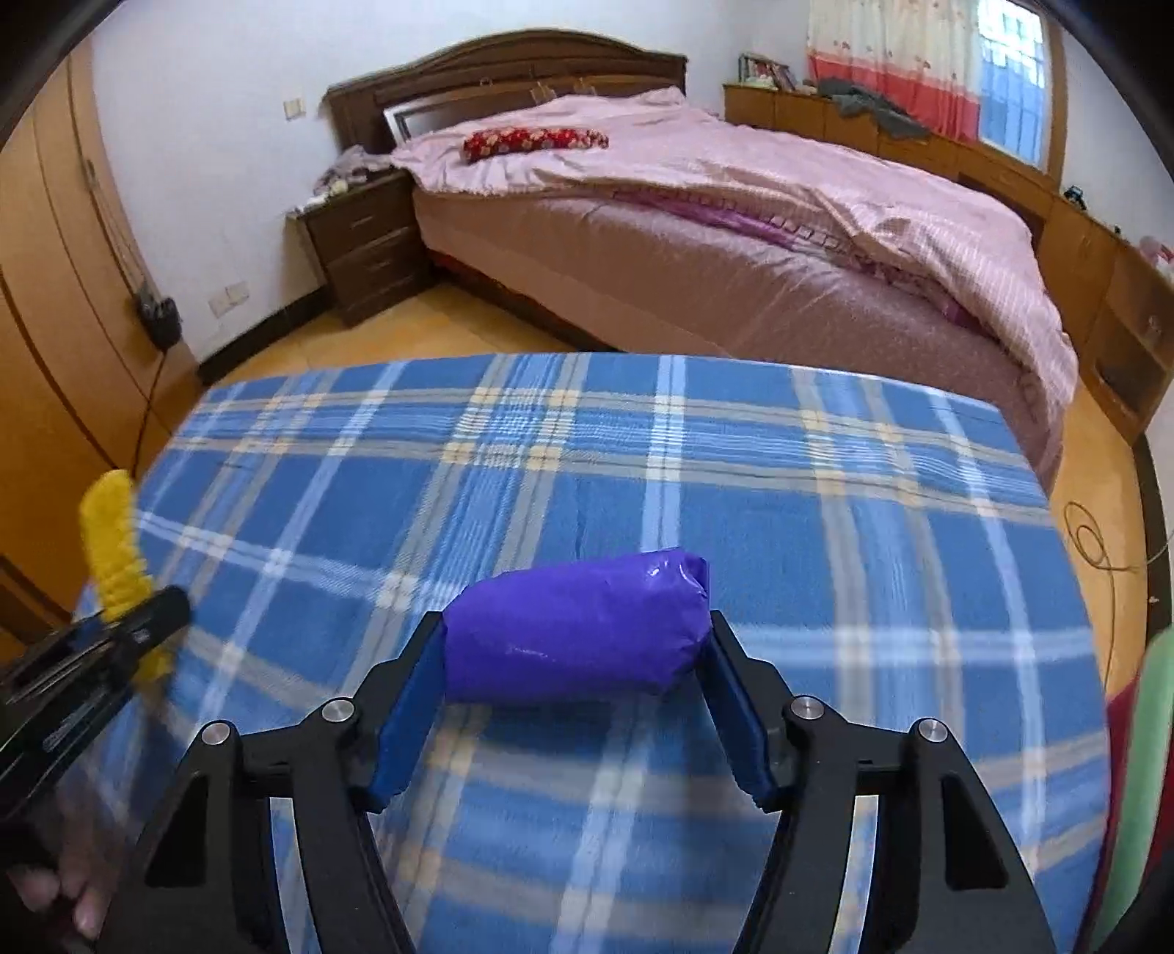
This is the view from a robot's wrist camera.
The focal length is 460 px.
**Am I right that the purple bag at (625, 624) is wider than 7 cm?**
Nope.

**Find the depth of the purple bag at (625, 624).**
Roughly 0.10 m.

